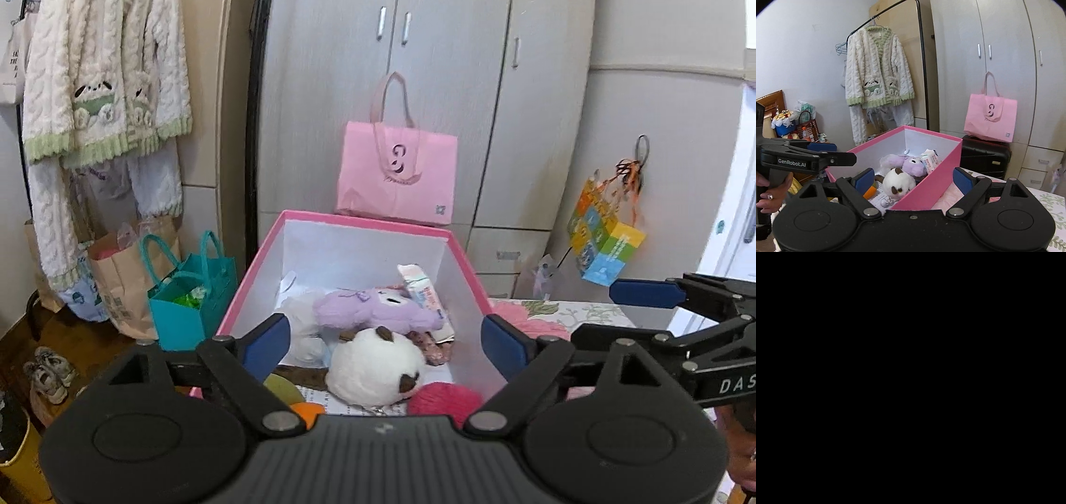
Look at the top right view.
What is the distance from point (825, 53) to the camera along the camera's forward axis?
109.0 centimetres

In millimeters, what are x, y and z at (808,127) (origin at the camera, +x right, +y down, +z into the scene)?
(-920, -85, 1022)

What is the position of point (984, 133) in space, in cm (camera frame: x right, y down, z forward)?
(42.8, -2.2, 78.6)

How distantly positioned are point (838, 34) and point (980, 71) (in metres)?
1.444

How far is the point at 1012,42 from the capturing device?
1.932 ft

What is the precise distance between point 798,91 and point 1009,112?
171.5 cm

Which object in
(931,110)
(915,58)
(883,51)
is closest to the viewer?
(883,51)

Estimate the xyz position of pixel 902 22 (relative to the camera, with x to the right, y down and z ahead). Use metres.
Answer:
(-0.100, -1.065, 1.021)

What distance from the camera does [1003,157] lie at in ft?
2.310

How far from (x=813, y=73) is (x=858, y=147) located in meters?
1.290

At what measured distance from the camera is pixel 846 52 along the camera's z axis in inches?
43.20

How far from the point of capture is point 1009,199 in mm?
58

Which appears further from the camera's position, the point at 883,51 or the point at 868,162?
the point at 883,51

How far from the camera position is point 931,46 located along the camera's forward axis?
1104 mm

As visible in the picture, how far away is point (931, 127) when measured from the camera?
1354 millimetres

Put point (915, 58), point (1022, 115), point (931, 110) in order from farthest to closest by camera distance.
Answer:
point (931, 110) → point (915, 58) → point (1022, 115)

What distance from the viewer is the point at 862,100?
0.926 meters

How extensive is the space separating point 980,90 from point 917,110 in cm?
63.3

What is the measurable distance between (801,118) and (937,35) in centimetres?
132.6

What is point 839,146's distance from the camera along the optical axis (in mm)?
1505

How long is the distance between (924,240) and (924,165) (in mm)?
279

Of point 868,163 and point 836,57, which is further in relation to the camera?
point 836,57

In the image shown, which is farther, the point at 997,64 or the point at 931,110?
the point at 931,110
